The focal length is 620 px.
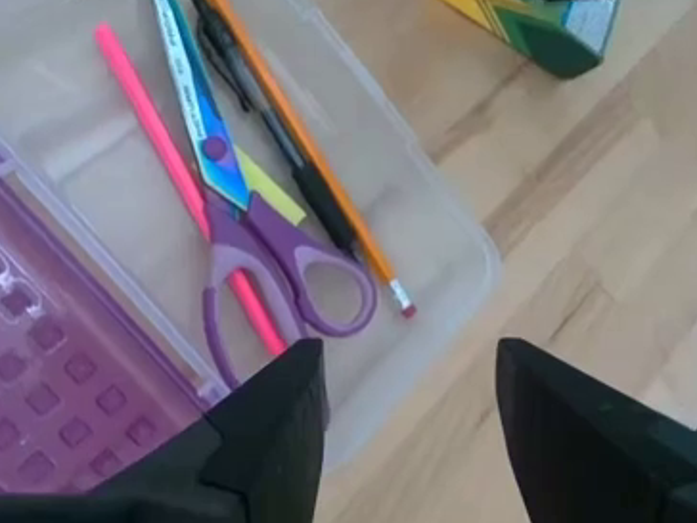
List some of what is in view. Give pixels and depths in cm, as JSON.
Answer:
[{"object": "orange pencil", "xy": [314, 159], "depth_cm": 27.7}, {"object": "case", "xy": [27, 25], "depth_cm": 24.5}, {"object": "pink pencil", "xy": [163, 136], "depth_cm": 25.1}, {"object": "purple-blue scissors", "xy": [242, 215], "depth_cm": 24.9}, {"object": "black pen", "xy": [257, 102], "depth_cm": 27.1}]

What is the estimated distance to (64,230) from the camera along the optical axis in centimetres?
21.8

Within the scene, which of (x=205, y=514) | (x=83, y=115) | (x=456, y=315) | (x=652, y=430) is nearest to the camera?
(x=205, y=514)

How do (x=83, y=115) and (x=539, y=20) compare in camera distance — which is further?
(x=539, y=20)

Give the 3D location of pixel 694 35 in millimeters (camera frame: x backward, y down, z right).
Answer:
(-397, -147, 225)

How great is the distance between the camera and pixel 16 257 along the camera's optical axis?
0.232 metres

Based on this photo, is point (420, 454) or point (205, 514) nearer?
point (205, 514)

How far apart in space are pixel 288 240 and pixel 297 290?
0.021 metres

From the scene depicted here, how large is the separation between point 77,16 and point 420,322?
7.78 inches

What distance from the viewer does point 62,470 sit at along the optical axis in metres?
0.230

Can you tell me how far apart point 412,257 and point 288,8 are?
124mm

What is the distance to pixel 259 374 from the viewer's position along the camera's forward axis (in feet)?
0.296

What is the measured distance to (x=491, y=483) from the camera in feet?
0.993

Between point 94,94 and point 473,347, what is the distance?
8.12 inches

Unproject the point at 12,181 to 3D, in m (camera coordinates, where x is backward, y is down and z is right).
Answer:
(-0.210, -0.027, -0.113)

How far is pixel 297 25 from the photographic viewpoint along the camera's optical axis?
26.4 centimetres

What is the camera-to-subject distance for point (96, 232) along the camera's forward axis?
0.245 m

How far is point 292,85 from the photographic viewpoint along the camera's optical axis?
0.284 meters
